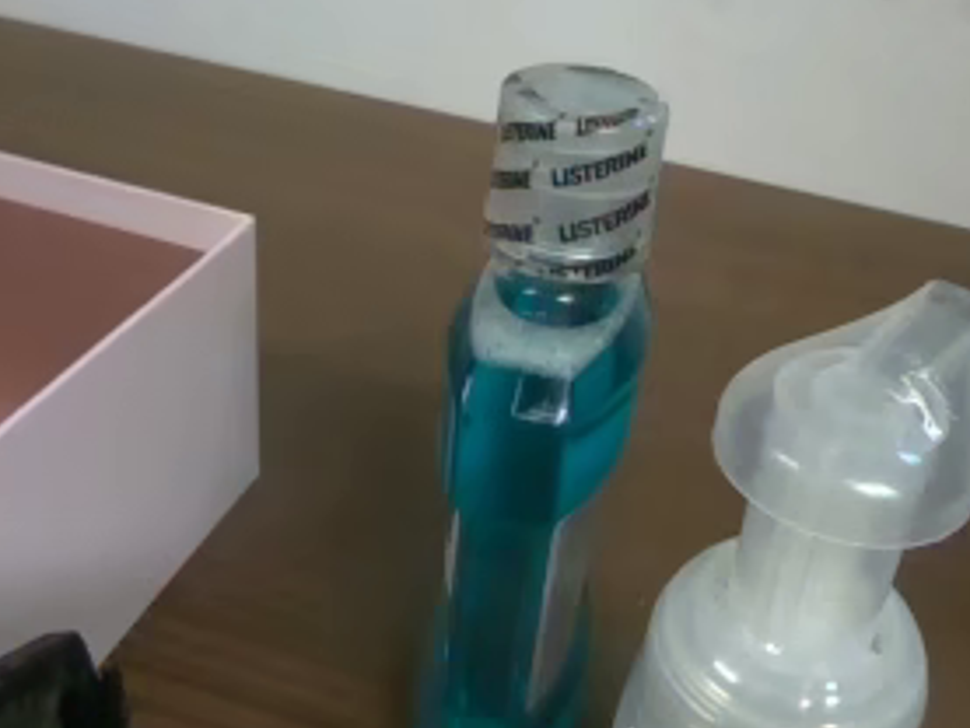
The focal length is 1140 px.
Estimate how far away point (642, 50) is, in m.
0.600
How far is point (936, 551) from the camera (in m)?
0.381
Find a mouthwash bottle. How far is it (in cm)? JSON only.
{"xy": [555, 316], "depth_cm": 21.0}
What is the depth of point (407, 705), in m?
0.294
